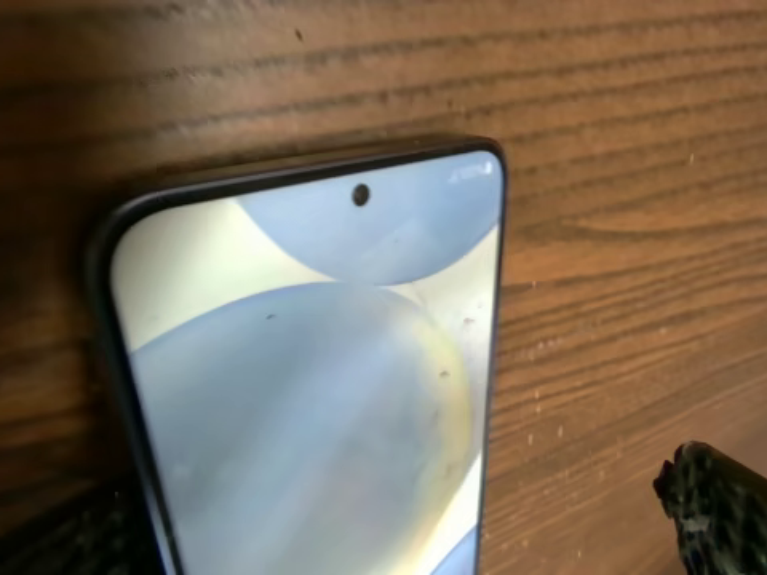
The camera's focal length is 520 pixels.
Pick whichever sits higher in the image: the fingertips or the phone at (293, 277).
The phone at (293, 277).
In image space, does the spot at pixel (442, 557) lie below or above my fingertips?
Below.
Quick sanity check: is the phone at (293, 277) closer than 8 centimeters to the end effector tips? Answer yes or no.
Yes.
